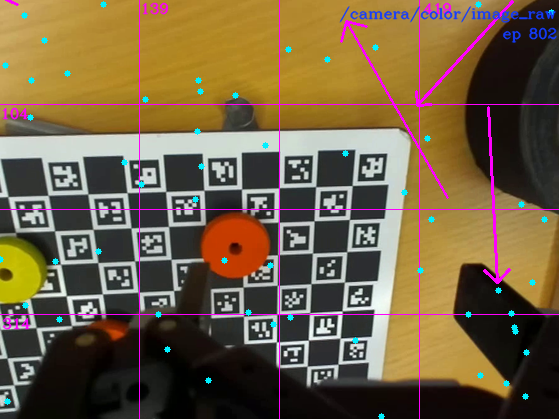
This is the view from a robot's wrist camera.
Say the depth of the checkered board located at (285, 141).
about 23.7 cm
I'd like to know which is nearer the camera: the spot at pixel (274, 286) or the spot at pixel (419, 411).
the spot at pixel (419, 411)
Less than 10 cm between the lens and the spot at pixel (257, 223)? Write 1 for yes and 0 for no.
0
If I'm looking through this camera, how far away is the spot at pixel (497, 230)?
about 29.4 cm
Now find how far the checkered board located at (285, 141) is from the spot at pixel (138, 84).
about 8.3 cm
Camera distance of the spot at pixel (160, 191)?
about 23.7 cm
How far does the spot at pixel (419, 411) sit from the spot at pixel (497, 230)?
about 23.2 cm
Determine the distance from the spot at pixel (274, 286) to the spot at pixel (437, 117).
about 13.4 cm
